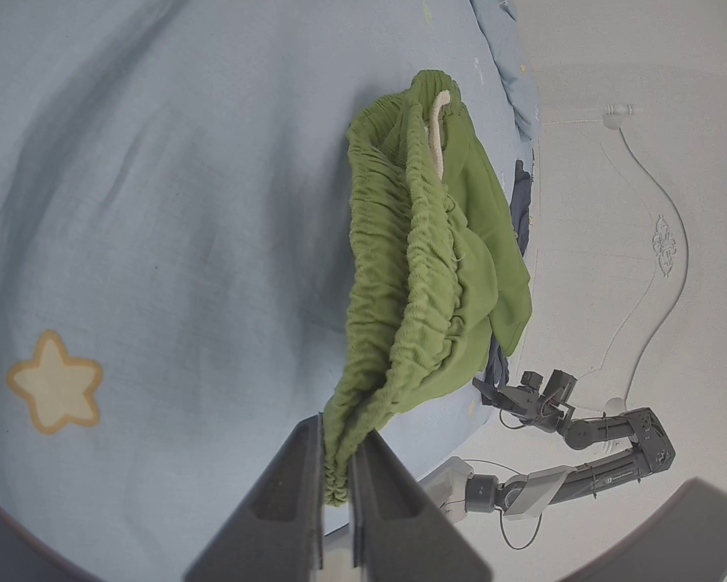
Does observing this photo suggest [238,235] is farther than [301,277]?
No

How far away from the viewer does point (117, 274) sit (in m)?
0.065

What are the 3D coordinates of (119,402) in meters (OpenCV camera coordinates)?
(-0.089, 0.043, 0.067)

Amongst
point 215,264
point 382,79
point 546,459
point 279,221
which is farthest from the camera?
point 546,459

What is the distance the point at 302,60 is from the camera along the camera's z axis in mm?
106

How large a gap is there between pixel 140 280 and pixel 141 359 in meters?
0.030

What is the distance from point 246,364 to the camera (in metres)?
0.110

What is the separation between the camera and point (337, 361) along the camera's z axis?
160mm

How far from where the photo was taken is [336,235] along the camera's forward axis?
0.475ft

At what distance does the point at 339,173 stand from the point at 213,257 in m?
0.086

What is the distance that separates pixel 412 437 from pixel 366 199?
0.283 meters

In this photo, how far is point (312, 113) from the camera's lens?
0.118m

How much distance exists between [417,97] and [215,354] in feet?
0.534

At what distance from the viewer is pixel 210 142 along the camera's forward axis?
0.083m

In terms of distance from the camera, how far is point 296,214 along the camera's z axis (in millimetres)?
122

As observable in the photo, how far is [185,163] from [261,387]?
0.106 meters

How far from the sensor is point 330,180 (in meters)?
0.136

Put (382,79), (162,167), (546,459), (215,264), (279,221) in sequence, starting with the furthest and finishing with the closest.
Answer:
(546,459), (382,79), (279,221), (215,264), (162,167)

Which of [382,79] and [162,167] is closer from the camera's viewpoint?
[162,167]

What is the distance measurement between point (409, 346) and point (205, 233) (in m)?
0.085

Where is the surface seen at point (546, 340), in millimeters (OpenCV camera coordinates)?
(662, 178, 832)

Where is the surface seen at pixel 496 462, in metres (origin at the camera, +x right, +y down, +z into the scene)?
(0.489, 0.611, 0.789)

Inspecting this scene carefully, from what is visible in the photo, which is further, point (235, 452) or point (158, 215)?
point (235, 452)
